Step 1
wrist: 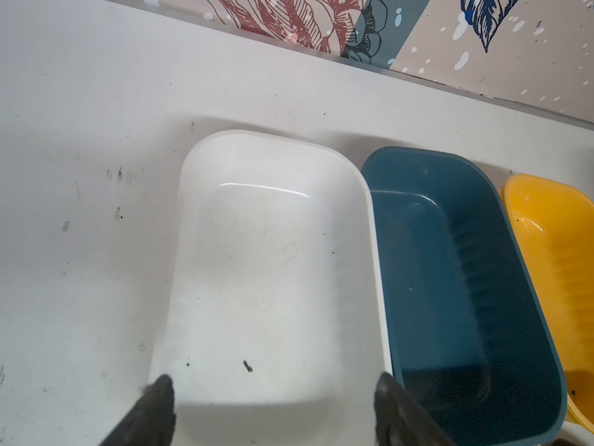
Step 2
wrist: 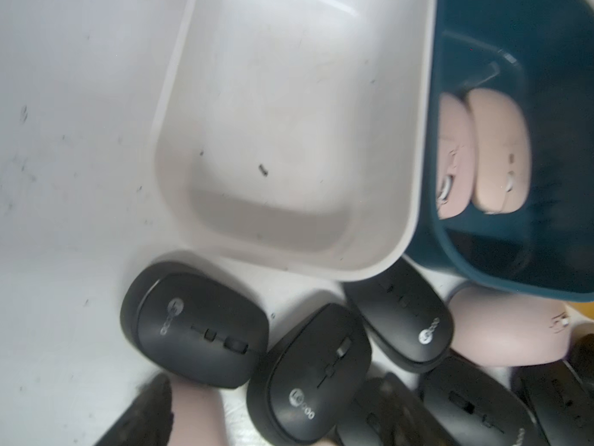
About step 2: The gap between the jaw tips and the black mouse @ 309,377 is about 104 mm.
